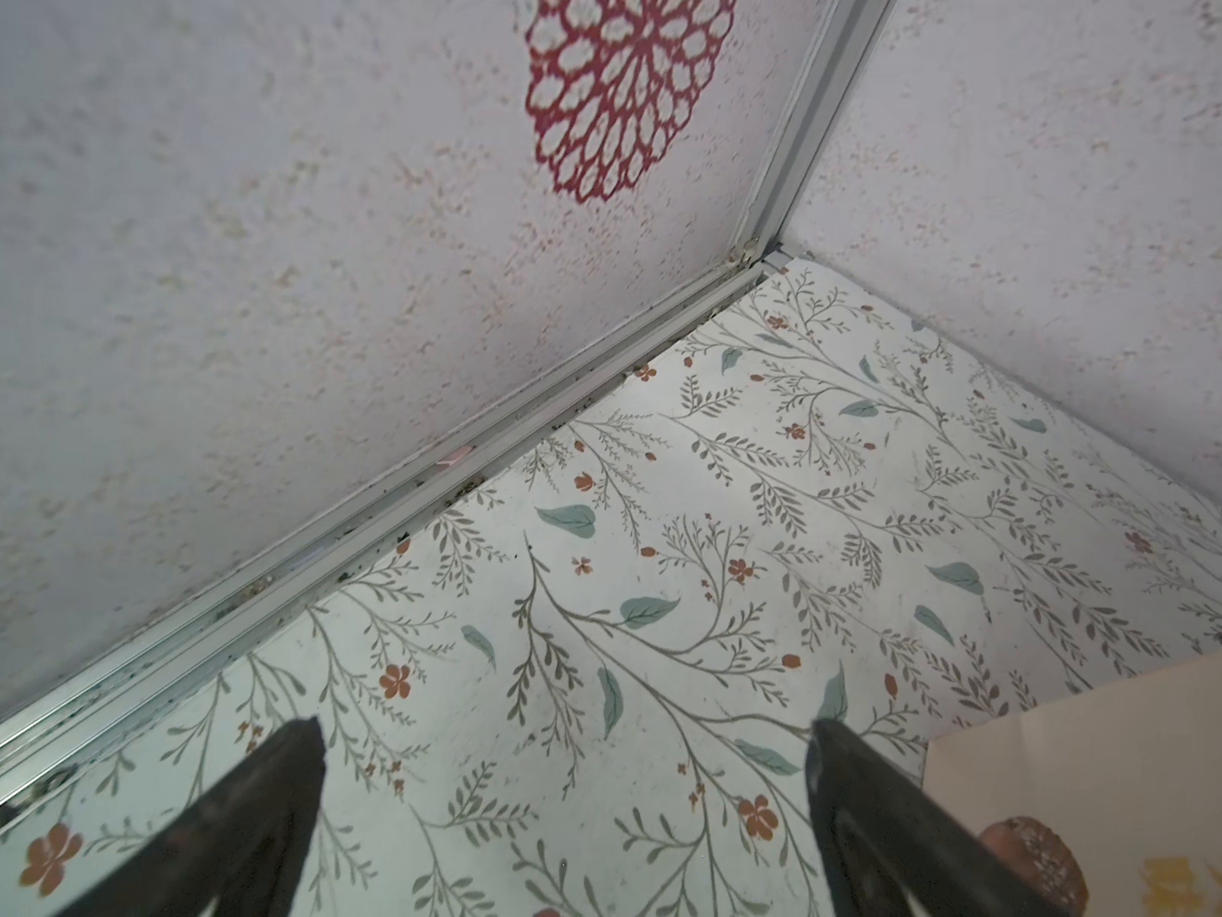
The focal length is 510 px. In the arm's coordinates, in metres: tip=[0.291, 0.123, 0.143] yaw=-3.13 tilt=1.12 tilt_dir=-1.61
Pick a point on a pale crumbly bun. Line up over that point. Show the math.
Pale crumbly bun: at (1020, 838)
Spot straight below the gripper: (519, 817)
Gap right in the picture ≈ 0.175 m
Gap up in the picture ≈ -0.008 m
Picture right, in the arm's axes = (cos(yaw), sin(yaw)) = (cos(-3.13), sin(-3.13)) = (-1.000, -0.012)
Picture up, in the arm's axes = (-sin(yaw), cos(yaw)) = (0.012, -1.000)
Move = gap right × picture right + gap up × picture up = 0.175 × (-1.000, -0.012) + (-0.008) × (0.012, -1.000) = (-0.175, 0.006) m
Target = tip + move = (0.291, 0.123) + (-0.175, 0.006) = (0.116, 0.129) m
Length of the move = √((-0.175)² + 0.006²) = 0.175 m
Lined up before the move (within 0.02 m)? 0.175 ≥ 0.02, so no
